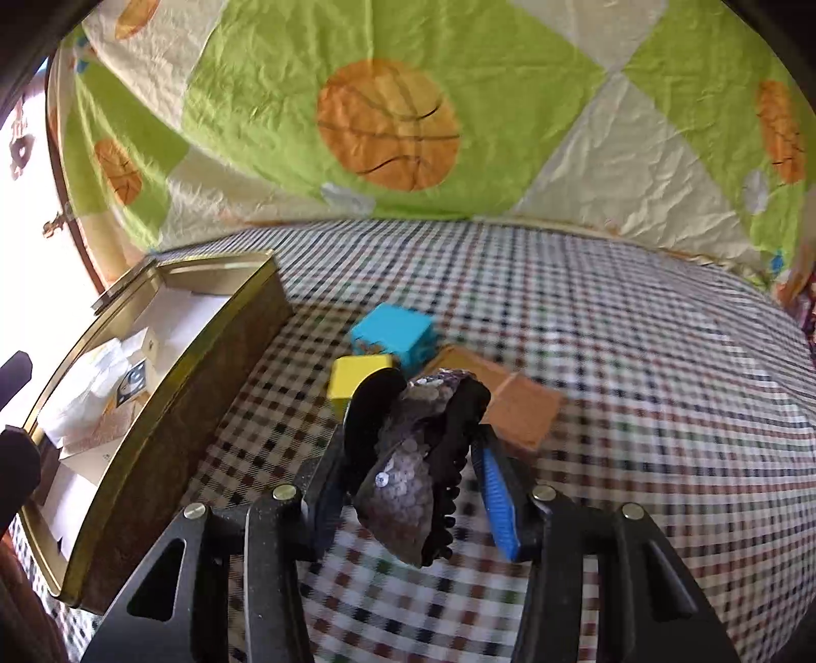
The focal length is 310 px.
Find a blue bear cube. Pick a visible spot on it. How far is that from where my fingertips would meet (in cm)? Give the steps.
Where the fingertips would meet: pixel (414, 437), depth ≈ 12.9 cm
Blue bear cube: pixel (392, 330), depth ≈ 17.1 cm
Ahead = object depth - fingertip depth = 17.1 - 12.9 = 4.2 cm
Right of the fingertips ≈ -1.2 cm
Down from the fingertips ≈ -4.8 cm
Straight-line distance = sqrt(ahead^2 + right^2 + down^2) = sqrt(4.2^2 + (-1.2)^2 + (-4.8)^2) = 6.5 cm
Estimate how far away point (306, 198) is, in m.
0.355
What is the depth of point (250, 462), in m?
0.146
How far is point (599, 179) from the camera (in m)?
0.252
